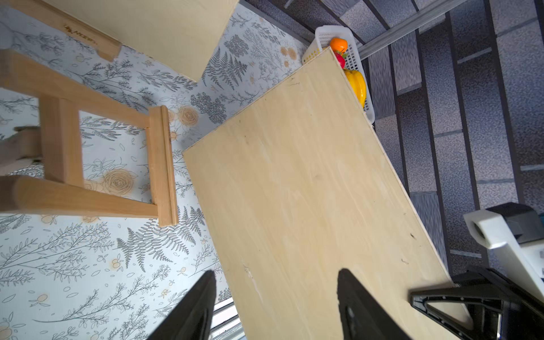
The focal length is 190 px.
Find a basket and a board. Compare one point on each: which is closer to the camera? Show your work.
Basket: at (327, 32), depth ≈ 64.1 cm
Board: at (306, 206), depth ≈ 27.4 cm
Depths: 27.4 < 64.1
Closer to the camera: board
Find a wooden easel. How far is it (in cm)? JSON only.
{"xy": [55, 195], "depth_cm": 12.9}
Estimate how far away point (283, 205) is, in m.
0.286
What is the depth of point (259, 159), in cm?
29.9
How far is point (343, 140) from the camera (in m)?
0.256
